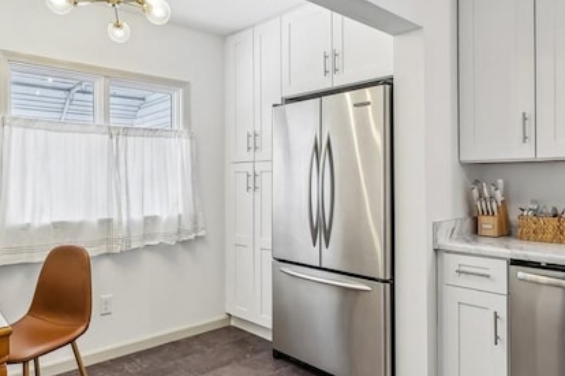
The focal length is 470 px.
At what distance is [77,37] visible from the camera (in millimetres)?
3103

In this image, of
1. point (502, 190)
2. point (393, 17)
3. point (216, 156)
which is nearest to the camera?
point (393, 17)

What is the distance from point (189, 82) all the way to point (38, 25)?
1.16m

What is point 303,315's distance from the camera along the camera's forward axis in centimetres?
305

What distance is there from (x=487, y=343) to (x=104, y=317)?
95.5 inches

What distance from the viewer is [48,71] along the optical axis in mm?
3026

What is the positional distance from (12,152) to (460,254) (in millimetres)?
2641

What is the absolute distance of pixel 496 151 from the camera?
105 inches

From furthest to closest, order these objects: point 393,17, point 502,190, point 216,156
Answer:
point 216,156, point 502,190, point 393,17

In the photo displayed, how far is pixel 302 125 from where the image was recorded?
3.02m

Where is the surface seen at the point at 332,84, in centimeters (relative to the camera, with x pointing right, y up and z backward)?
(32, 67, -306)

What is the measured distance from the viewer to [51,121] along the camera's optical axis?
9.69 feet

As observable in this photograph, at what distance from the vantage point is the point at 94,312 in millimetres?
3201

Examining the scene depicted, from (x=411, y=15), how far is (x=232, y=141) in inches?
73.8

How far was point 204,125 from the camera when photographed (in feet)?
12.6

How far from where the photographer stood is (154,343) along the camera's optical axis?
138 inches

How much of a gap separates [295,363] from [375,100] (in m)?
1.81

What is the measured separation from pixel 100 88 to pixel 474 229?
8.64 feet

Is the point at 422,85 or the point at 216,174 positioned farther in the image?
the point at 216,174

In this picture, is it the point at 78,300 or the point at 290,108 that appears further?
the point at 290,108

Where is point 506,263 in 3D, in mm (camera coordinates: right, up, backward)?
(1074, -360, -2337)

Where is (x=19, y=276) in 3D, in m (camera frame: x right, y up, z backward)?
(-1.65, -0.56, -2.87)

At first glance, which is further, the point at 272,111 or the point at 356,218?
the point at 272,111
